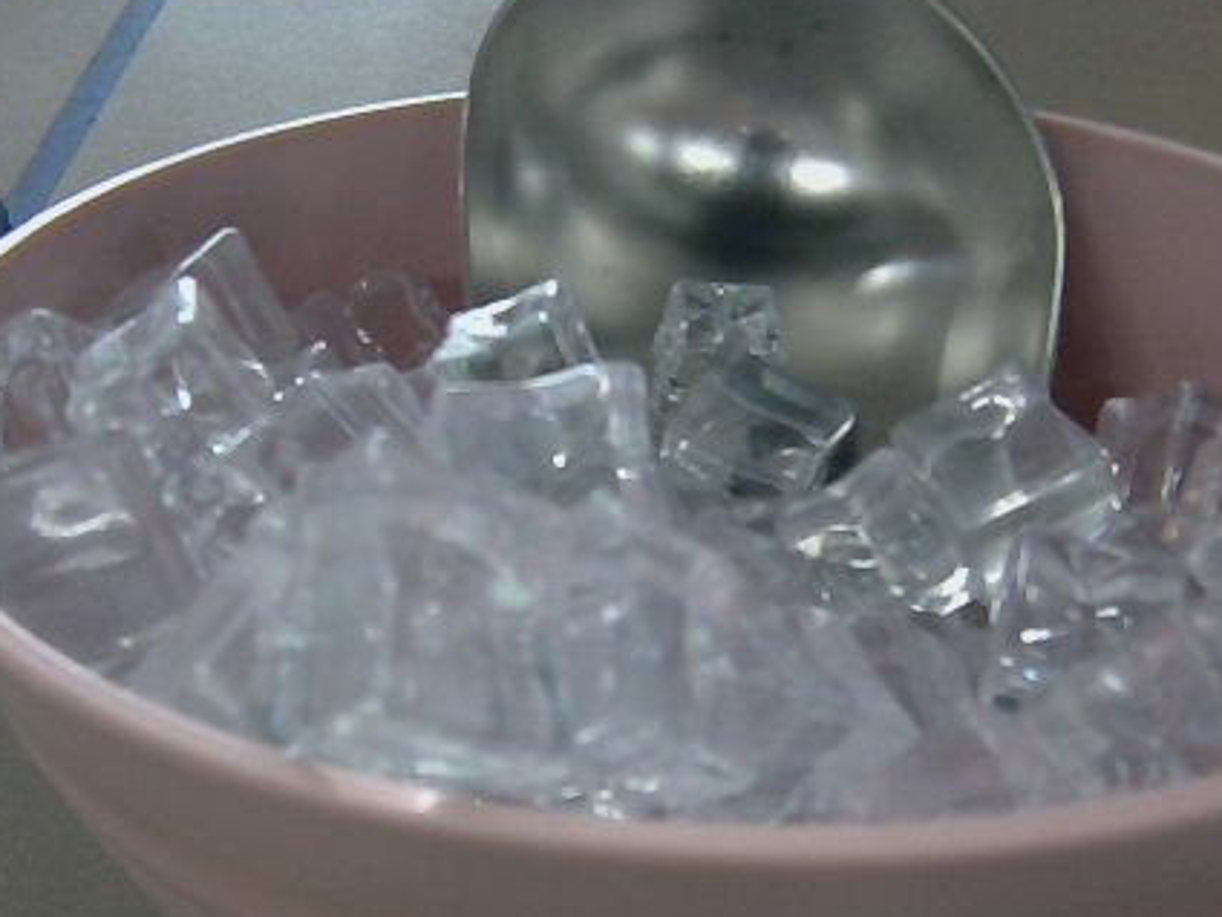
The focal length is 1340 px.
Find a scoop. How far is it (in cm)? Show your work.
Position in the image: (765, 162)
Edges: (462, 203), (1062, 203)
Size in pixels = 1062 - 462 = 600 px
Real size: about 9.5 cm
Depth = focal length * real size / size in pixels = 1340 * 9.5 / 600 = 21.2 cm
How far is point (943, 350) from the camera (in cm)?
21.3
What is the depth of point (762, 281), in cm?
21.2
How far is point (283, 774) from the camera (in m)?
0.11
